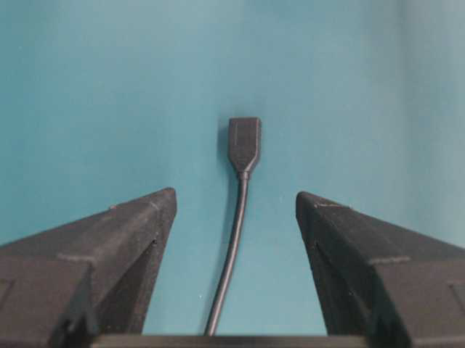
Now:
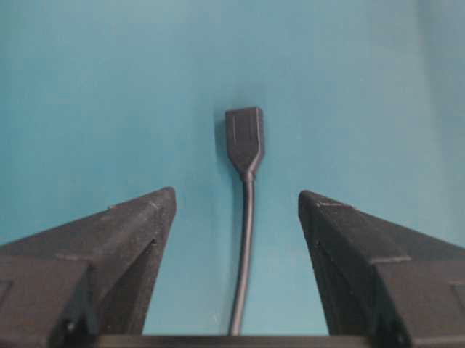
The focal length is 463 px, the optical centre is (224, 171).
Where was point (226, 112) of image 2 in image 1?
[230, 120]
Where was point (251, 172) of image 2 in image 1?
[246, 172]
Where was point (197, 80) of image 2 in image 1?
[207, 89]
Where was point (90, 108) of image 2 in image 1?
[107, 104]
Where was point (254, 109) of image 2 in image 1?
[255, 119]
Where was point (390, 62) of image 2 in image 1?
[374, 92]
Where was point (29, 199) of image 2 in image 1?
[41, 179]
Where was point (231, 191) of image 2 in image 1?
[227, 188]
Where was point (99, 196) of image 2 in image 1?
[106, 182]
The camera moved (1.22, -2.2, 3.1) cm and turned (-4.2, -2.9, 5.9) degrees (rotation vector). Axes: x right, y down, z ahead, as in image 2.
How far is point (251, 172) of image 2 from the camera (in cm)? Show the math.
Match in image 1: (246, 172)
Lens distortion: small
With the camera's turn undone = (246, 172) rotated by (4.2, 2.9, -5.9) degrees = (268, 135)
Parallax in y = 135 - 172 = -37 px
Pixels from centre = 135 - 171 = -36 px
Depth = (focal length × move down - pixels from centre × move ahead) / parallax = (463 × (-2.2) - (-36) × 3.1) / (-37) = (-1018.6 - (-111.6)) / (-37) = -907 / (-37) = 24.5 cm
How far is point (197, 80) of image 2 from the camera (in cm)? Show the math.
Match in image 1: (207, 89)
Lens distortion: small
With the camera's turn undone = (207, 89) rotated by (4.2, 2.9, -5.9) degrees = (220, 55)
Parallax in y = 55 - 80 = -25 px
Pixels from centre = 55 - 171 = -116 px
Depth = (focal length × move down - pixels from centre × move ahead) / parallax = (463 × (-2.2) - (-116) × 3.1) / (-25) = (-1018.6 - (-359.6)) / (-25) = -659 / (-25) = 26.4 cm
